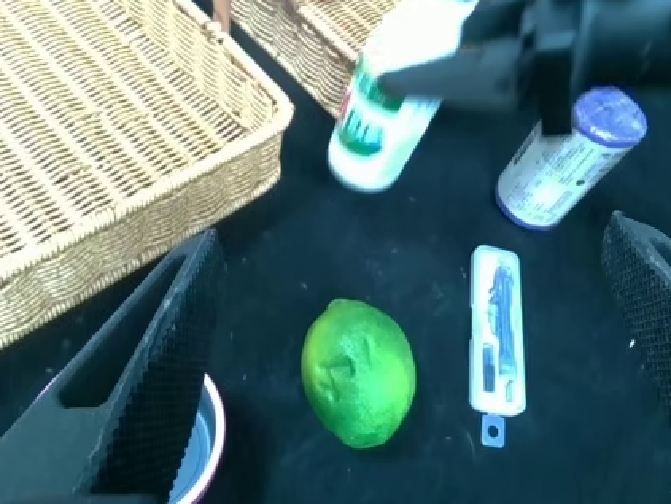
If I'm looking through this camera, how far away is the bottle, in inches? Just the number.

12.0

need width of the green fruit
Give it in inches. Just the number.

2.5

Please tell me the depth of the green fruit as seen from the camera. Give it in inches. Just the number.

10.8

